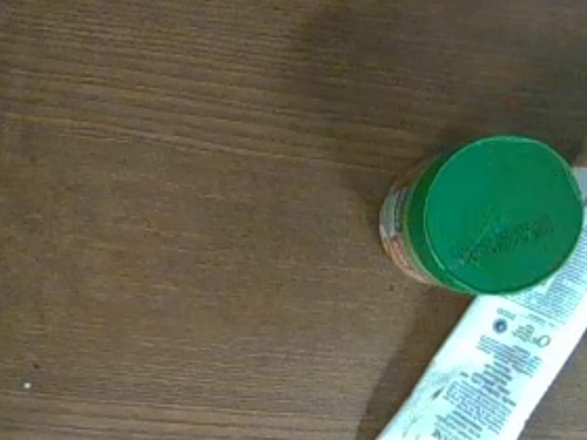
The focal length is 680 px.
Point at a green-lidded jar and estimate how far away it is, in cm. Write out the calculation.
Position in the image: (485, 210)
Edges: (481, 141), (481, 292)
Size in the image = 292 - 141 = 151 px
True size: about 6.1 cm
Depth = focal length * true size / size in the image = 680 * 6.1 / 151 = 27.5 cm
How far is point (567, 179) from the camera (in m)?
0.274
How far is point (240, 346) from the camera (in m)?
0.369
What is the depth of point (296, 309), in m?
0.366
